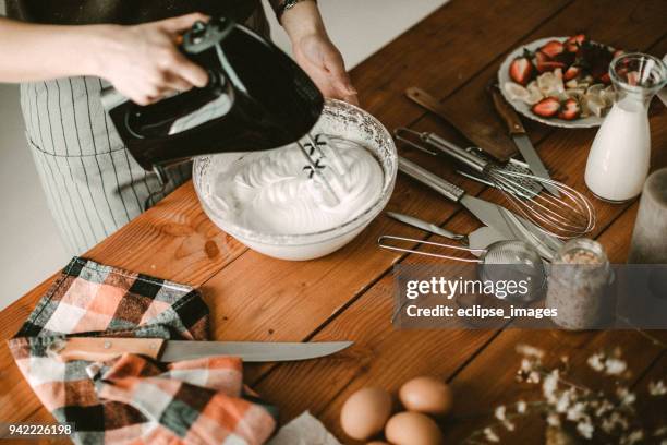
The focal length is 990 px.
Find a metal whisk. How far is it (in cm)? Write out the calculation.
Location: (520, 195)
Edges: (400, 128), (592, 228)
Size in pixels = sqrt((592 - 400)**2 + (228 - 128)**2) = 216 px
True size ~ 25.2 cm
Depth = focal length * true size / size in pixels = 990 * 25.2 / 216 = 115.5 cm
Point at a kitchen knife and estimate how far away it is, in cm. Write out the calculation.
Location: (190, 348)
Edges: (50, 348), (349, 346)
Size in pixels = sqrt((349 - 50)**2 + (348 - 346)**2) = 299 px
True size ~ 31.2 cm
Depth = focal length * true size / size in pixels = 990 * 31.2 / 299 = 103.3 cm
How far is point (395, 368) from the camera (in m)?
1.036
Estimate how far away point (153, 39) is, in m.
0.951
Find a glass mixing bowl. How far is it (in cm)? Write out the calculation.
Location: (313, 241)
Edges: (221, 228), (393, 145)
Size in pixels = sqrt((393 - 221)**2 + (228 - 145)**2) = 191 px
True size ~ 21.6 cm
Depth = focal length * true size / size in pixels = 990 * 21.6 / 191 = 112.0 cm
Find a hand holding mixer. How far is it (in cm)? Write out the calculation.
Location: (229, 107)
Edges: (105, 107), (323, 107)
Size in pixels = 323 - 105 = 218 px
True size ~ 21.9 cm
Depth = focal length * true size / size in pixels = 990 * 21.9 / 218 = 99.5 cm
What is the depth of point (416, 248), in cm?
112.7
